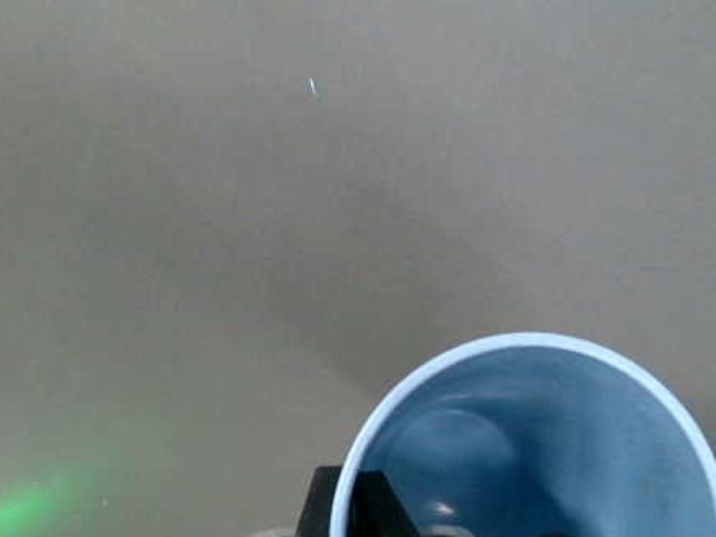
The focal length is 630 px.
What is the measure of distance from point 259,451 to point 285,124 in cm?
19.4

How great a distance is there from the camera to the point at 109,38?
39.4 centimetres

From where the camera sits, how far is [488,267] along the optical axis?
295mm

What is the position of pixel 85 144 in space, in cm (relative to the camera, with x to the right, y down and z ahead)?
(-17.5, -8.0, 41.9)

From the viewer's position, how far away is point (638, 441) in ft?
0.49

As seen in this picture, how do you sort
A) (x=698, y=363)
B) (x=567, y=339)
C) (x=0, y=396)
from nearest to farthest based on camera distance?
(x=567, y=339)
(x=698, y=363)
(x=0, y=396)

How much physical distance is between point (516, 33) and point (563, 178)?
0.07 meters

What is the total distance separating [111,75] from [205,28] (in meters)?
0.08

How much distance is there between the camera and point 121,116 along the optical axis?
0.40 meters

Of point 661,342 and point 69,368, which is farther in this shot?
point 69,368

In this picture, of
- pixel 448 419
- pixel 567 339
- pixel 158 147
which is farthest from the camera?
pixel 158 147

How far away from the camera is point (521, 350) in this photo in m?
0.15

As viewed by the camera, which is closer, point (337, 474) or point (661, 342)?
point (337, 474)

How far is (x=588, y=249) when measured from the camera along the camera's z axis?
0.886 ft

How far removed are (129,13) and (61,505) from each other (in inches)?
14.51

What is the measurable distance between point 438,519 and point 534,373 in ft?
0.30

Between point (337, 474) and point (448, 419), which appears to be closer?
point (337, 474)

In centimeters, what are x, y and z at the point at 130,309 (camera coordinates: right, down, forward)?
(-14.9, 2.8, 42.3)

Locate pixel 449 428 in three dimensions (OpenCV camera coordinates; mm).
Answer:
(33, 57, 222)

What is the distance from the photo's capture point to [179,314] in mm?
401

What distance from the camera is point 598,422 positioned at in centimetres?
16.1

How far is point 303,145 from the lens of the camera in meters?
0.34

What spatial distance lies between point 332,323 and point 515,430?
15.6 centimetres
